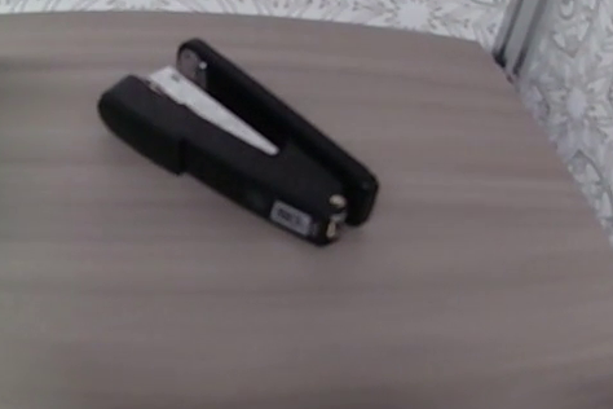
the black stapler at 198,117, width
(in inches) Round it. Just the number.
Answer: 2
